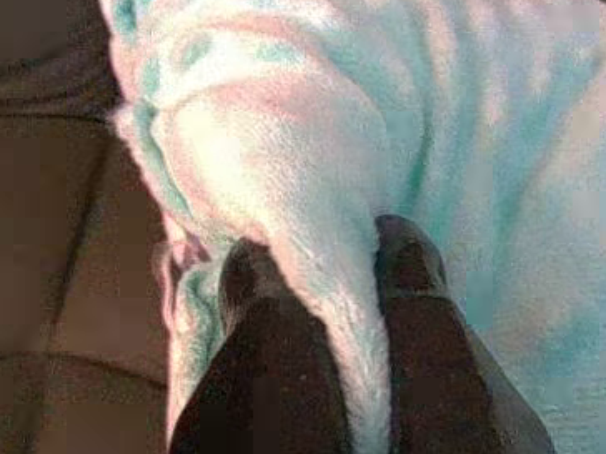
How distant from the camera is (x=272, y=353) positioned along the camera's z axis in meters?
0.066

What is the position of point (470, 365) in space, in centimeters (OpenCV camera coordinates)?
(1.6, 1.4, 6.6)

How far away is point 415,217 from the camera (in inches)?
4.60

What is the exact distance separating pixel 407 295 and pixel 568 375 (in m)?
0.048

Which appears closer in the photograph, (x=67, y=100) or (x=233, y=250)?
(x=233, y=250)

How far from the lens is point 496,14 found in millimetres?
144

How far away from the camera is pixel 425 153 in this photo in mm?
122

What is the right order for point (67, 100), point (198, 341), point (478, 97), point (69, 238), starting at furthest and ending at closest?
point (67, 100) → point (69, 238) → point (478, 97) → point (198, 341)

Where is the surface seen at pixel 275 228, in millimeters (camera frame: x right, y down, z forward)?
(-3, 0, 78)

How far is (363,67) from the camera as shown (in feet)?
0.387

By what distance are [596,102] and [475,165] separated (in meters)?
0.034

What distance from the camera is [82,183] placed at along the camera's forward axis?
1.940ft

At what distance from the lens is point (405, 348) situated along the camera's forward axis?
0.068 metres

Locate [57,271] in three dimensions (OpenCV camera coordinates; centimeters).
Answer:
(-18.8, 3.5, 50.8)

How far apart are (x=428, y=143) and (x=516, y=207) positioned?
0.80 inches

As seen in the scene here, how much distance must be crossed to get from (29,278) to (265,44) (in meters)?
0.441

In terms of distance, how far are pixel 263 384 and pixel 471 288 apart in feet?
0.199

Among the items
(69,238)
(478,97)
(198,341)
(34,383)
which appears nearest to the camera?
(198,341)

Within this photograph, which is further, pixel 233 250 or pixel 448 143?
pixel 448 143

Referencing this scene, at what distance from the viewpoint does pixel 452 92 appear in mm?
128

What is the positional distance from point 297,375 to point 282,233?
1.9 cm

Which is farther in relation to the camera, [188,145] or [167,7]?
[167,7]

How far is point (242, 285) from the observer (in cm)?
7.7
